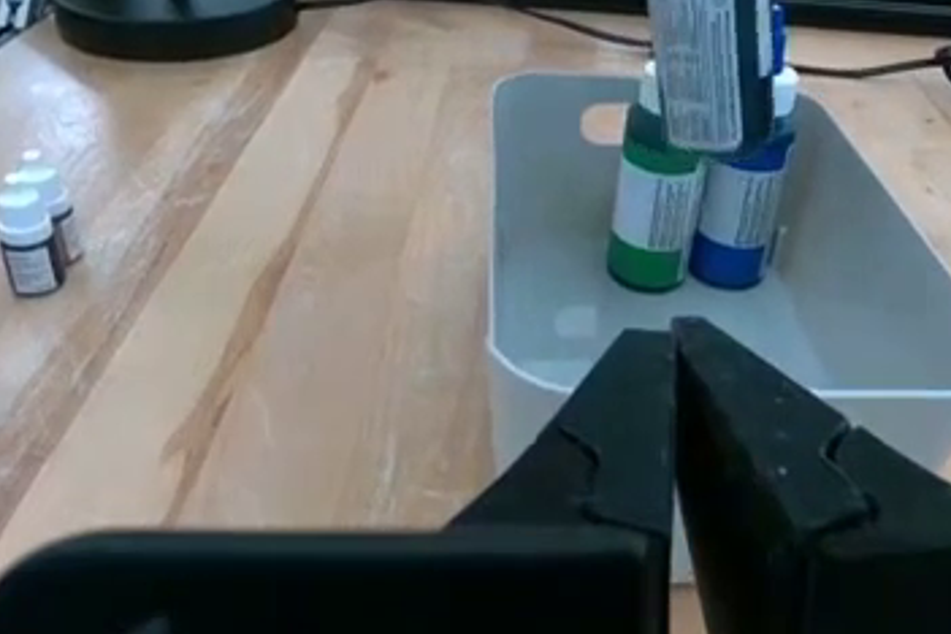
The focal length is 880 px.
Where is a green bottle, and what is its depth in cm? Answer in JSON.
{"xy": [662, 177], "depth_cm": 33.9}
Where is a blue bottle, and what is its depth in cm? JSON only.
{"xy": [716, 266], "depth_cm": 37.0}
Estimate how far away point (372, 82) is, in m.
0.54
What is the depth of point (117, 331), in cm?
32.9
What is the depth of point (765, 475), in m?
0.07
